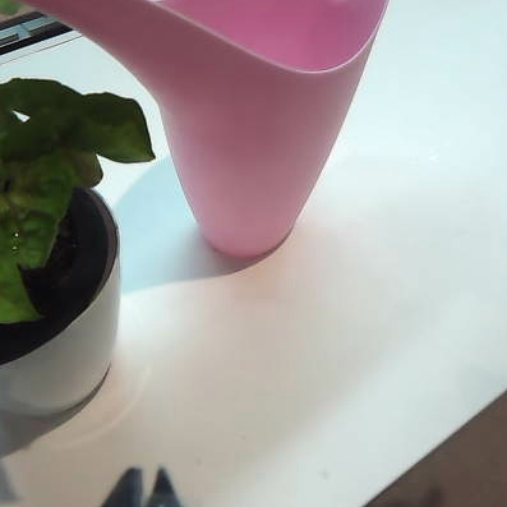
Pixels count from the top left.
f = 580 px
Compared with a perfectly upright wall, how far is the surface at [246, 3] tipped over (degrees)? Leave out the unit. 22
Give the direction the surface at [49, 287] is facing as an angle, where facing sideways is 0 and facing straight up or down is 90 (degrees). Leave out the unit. 86
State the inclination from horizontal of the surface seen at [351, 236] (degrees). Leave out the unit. 0
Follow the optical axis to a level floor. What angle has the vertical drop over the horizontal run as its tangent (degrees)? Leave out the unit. 52
